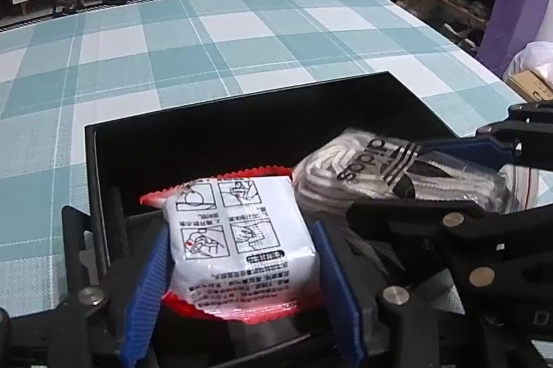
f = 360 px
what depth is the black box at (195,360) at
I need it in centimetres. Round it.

14 centimetres.

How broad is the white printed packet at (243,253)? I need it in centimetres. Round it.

5 centimetres.

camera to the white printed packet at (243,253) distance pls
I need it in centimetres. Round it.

11 centimetres.

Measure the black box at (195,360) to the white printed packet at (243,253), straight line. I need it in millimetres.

82 millimetres.

